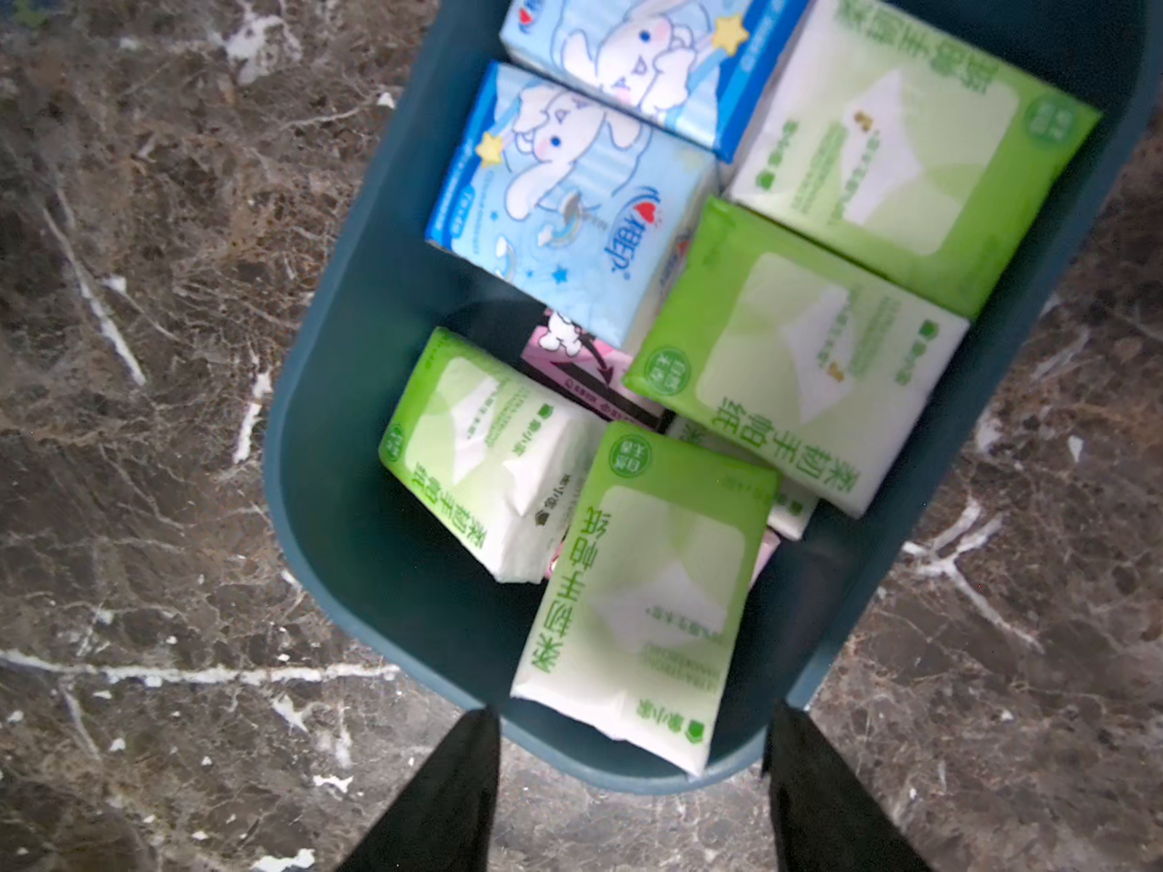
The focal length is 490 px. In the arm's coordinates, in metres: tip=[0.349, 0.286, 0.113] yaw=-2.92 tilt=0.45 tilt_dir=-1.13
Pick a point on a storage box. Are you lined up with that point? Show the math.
Storage box: at (329, 483)
Where the gripper would land: (643, 648)
Gap right in the image ~ -0.098 m
Gap up in the image ~ 0.038 m
Image right, in the arm's axes = (cos(yaw), sin(yaw)) = (cos(-2.92), sin(-2.92)) = (-0.976, -0.220)
Image up, in the arm's axes = (-sin(yaw), cos(yaw)) = (0.220, -0.976)
Move = gap right * image right + gap up * image up = -0.098 * (-0.976, -0.220) + 0.038 * (0.220, -0.976) = (0.104, -0.016) m
Goal = tip + move = (0.349, 0.286) + (0.104, -0.016) = (0.453, 0.270) m
Length of the move = sqrt(0.104**2 + (-0.016)**2) = 0.105 m
Lined up (within 0.02 m)? 0.105 >= 0.02, so no
